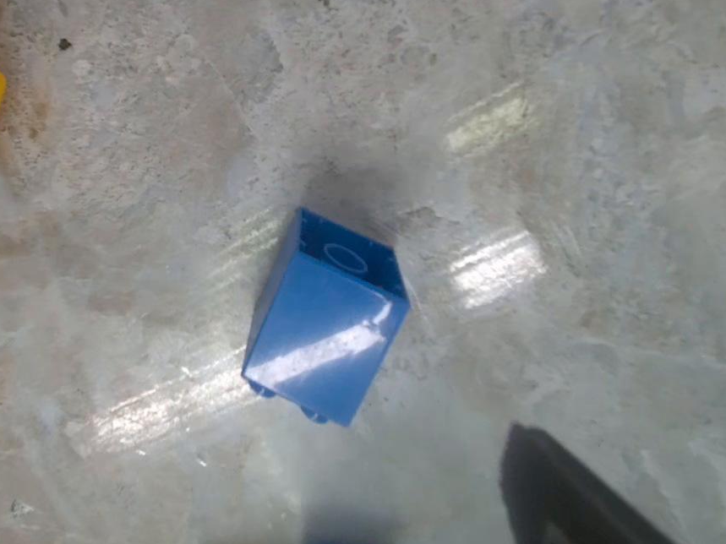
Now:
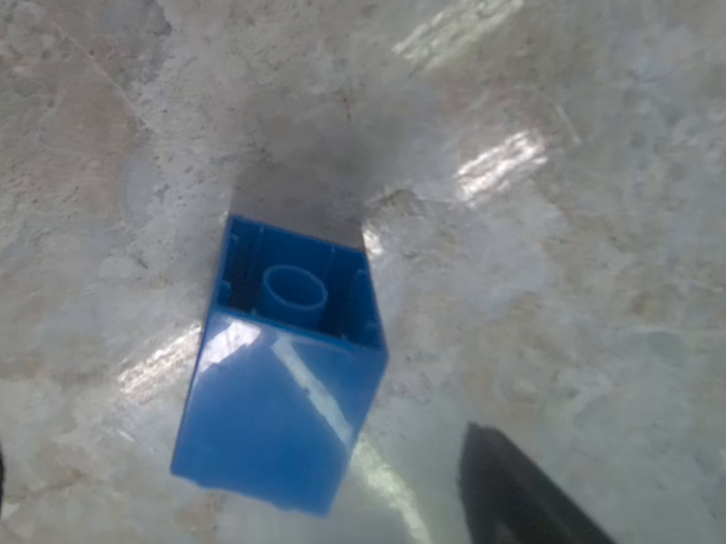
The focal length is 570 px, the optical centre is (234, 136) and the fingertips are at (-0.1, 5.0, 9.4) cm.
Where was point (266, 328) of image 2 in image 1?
[329, 272]
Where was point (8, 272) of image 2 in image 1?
[125, 226]
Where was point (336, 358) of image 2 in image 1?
[376, 301]
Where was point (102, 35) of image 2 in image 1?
[234, 65]
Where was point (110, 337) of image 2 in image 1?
[191, 290]
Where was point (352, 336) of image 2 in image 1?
[388, 288]
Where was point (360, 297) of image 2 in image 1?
[391, 272]
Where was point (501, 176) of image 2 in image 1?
[496, 207]
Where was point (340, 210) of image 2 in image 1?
[379, 216]
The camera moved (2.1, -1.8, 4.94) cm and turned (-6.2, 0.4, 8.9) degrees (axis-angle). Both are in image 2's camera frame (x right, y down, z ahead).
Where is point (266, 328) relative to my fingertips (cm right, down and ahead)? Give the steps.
Same point in image 1: (329, 272)
Lens distortion: small
Corrected for the turn = (329, 272) rotated by (6.2, -0.4, -8.9) degrees = (338, 193)
Disparity in y = 193 - 328 = -135 px
Pixels from centre = 193 - 136 = 57 px
Depth = (focal length × move down - pixels from centre × move ahead) / disparity = (570 × (-1.8) - 57 × 4.94) / (-135) = (-1026 - 281.58) / (-135) = -1307.58 / (-135) = 9.7 cm
Right of the camera ≈ 0.5 cm
Down from the camera ≈ 3.1 cm
From the fingertips = (right, down, depth) - fingertips = (0.5, 3.1, 9.7) - (-0.1, 5.0, 9.4) = (0.6, -1.9, 0.3) cm
Is that point where the fingertips would close? maybe
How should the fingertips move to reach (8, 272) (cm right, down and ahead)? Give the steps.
Same point in image 1: (125, 226)
Lens distortion: small
Corrected for the turn = (125, 226) rotated by (6.2, -0.4, -8.9) degrees = (133, 180)
Disparity in x = 133 - 8 = 125 px
Pixels from centre = 133 - 234 = -101 px
Depth = (focal length × move right - pixels from centre × move ahead) / disparity = (570 × 2.1 - (-101) × 4.94) / 125 = (1197 - (-498.94)) / 125 = 1695.94 / 125 = 13.6 cm
Right of the camera ≈ -5.4 cm
Down from the camera ≈ 3.0 cm
From the fingertips = (right, down, depth) - fingertips = (-5.4, 3.0, 13.6) - (-0.1, 5.0, 9.4) = (-5.3, -2.0, 4.2) cm
Is that point where the fingertips would close? no
